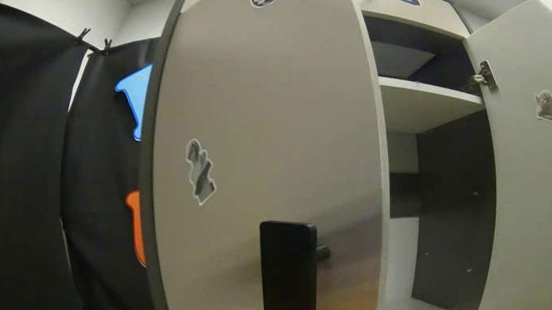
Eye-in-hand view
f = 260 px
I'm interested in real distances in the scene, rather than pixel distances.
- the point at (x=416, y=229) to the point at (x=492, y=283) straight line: 0.286 meters
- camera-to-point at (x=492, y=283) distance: 0.234 meters
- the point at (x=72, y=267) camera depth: 0.545 meters
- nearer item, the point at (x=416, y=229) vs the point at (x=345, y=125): the point at (x=345, y=125)
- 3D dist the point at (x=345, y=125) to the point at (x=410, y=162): 0.479 meters
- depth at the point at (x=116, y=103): 0.714 meters
